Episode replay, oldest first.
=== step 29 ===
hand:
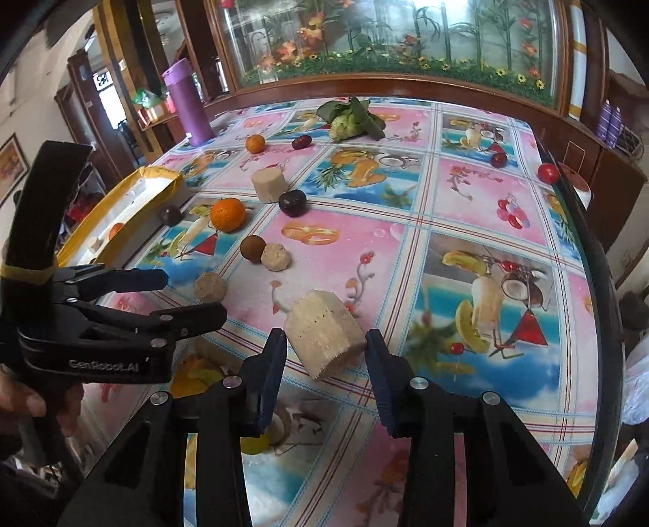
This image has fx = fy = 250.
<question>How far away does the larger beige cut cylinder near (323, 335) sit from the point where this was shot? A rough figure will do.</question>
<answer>10 centimetres</answer>
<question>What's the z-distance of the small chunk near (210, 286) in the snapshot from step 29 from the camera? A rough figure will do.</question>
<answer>17 centimetres</answer>
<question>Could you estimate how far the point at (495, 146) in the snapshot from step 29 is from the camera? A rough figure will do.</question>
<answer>28 centimetres</answer>
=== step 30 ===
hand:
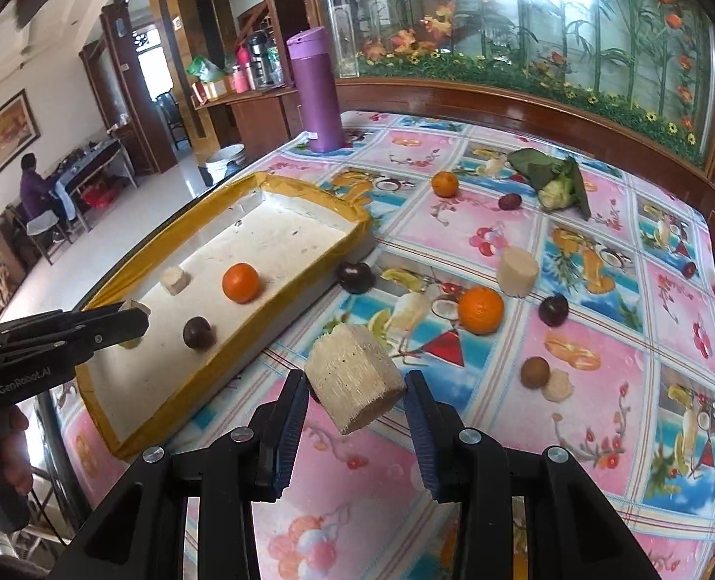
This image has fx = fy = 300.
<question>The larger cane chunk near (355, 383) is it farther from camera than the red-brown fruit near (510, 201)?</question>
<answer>No</answer>
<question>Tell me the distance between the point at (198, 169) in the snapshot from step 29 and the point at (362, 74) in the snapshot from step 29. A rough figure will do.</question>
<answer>99 centimetres</answer>
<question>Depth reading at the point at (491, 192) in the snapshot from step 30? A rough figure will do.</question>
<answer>34 centimetres</answer>
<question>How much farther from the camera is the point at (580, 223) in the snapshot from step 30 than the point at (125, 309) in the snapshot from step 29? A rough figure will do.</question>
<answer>9 centimetres</answer>
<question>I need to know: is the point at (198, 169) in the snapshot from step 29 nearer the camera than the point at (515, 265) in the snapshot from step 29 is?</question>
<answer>No</answer>
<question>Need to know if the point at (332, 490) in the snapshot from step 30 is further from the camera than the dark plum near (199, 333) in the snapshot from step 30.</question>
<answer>No</answer>
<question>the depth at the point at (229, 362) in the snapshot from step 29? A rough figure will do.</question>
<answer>15 centimetres</answer>
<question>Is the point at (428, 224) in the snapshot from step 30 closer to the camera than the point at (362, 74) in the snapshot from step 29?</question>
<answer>Yes</answer>
